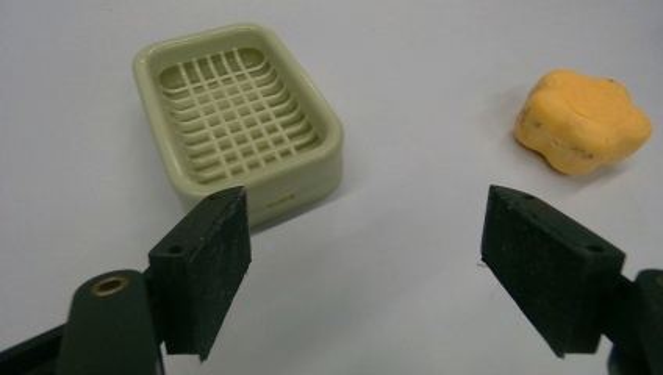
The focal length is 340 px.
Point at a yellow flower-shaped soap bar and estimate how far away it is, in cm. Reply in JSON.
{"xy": [580, 124], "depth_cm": 17.8}
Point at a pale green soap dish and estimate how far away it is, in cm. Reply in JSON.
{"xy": [247, 130], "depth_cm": 18.3}
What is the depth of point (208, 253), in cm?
7.2
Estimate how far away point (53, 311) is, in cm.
14.2
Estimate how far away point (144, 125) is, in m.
0.204
